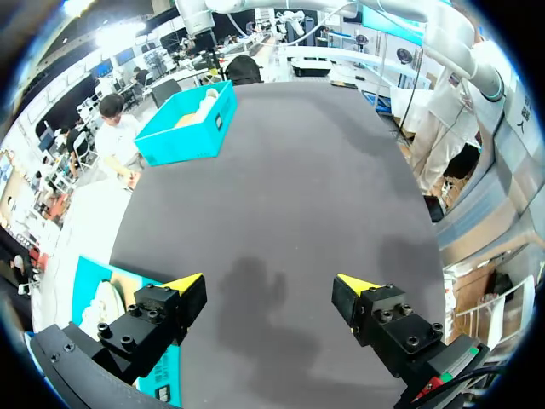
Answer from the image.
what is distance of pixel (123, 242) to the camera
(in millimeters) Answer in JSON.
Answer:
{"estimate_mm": 419}
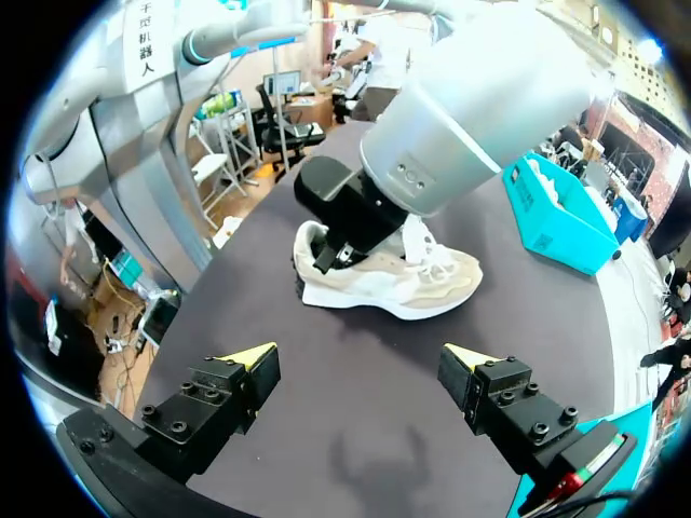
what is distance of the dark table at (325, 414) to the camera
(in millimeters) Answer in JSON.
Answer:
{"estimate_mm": 249}
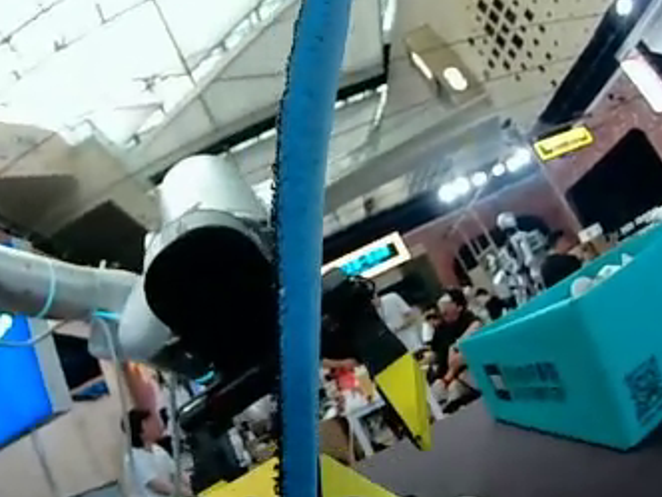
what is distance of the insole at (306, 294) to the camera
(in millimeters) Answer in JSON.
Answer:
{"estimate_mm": 65}
